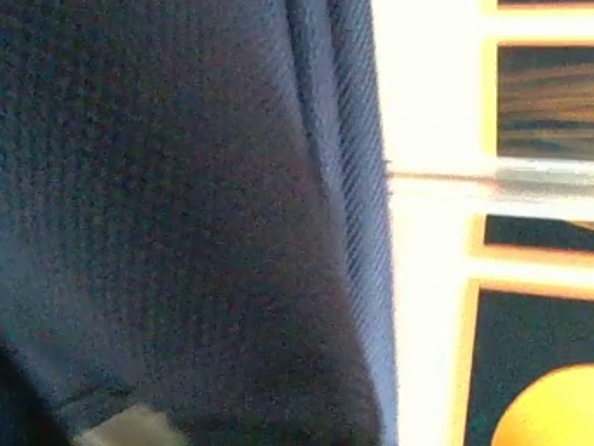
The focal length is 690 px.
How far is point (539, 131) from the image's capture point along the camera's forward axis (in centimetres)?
61.0

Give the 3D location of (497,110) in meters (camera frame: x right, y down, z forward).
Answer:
(0.166, -0.093, 0.583)

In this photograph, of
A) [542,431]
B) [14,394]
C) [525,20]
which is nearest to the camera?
[14,394]

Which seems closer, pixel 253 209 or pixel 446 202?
pixel 253 209

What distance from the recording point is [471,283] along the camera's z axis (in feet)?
2.263

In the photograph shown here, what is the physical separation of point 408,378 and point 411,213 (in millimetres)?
170

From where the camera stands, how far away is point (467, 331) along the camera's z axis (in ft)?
2.220

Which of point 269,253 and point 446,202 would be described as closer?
point 269,253

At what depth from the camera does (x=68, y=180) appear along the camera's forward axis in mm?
75

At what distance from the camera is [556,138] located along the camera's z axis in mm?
617

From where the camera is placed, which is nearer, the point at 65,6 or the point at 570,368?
the point at 65,6

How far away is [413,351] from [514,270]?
12.6 centimetres

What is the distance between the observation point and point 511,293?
67.8cm

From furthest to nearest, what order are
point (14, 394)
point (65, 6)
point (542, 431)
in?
point (542, 431) > point (14, 394) > point (65, 6)

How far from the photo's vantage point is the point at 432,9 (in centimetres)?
45.4

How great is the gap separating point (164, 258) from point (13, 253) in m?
0.019

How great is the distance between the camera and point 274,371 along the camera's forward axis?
0.250 ft

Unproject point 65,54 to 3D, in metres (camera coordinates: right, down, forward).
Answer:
(-0.024, -0.018, 0.072)

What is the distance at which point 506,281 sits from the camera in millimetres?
683

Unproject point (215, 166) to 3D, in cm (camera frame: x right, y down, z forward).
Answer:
(-0.9, -0.6, 7.8)

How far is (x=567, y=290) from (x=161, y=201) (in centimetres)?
65.4

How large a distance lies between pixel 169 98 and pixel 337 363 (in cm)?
3.5

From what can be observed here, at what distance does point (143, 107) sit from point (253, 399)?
0.113 ft
